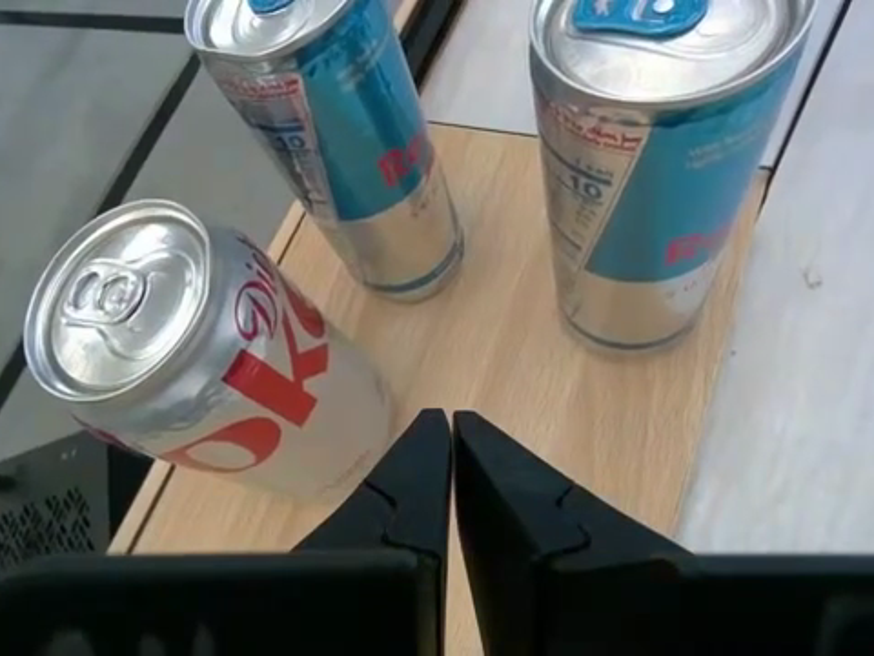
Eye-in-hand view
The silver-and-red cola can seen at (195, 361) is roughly 6 cm across.
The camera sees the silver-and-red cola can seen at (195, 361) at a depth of 13 cm.
